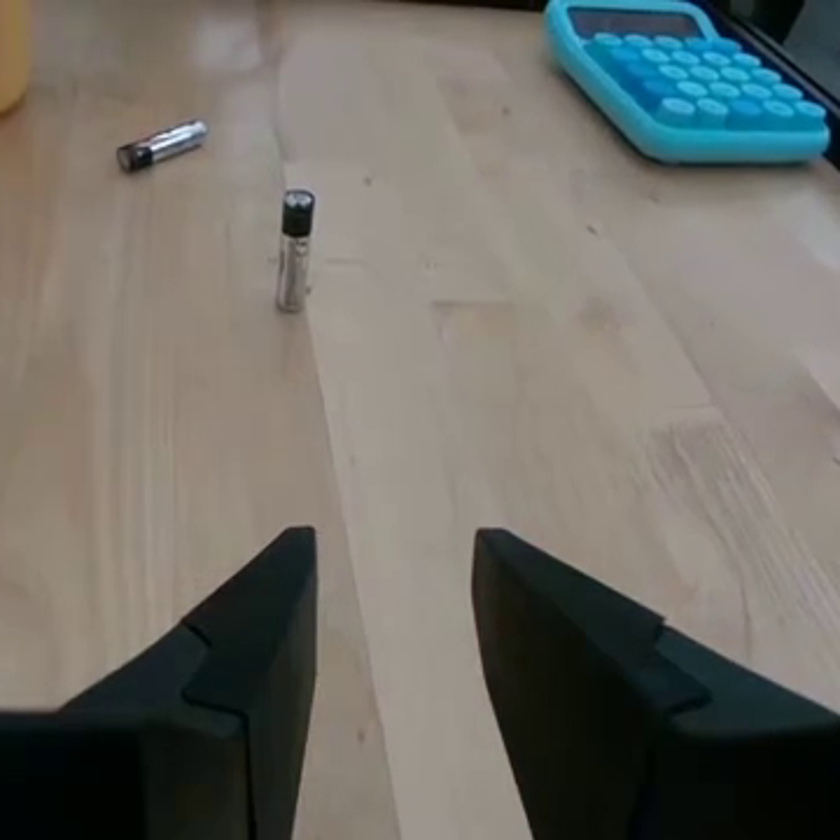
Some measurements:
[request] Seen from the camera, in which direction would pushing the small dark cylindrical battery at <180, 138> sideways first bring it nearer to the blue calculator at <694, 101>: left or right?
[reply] right
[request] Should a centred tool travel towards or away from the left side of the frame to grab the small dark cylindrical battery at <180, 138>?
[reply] towards
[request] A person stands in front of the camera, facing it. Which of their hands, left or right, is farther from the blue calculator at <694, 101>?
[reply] right
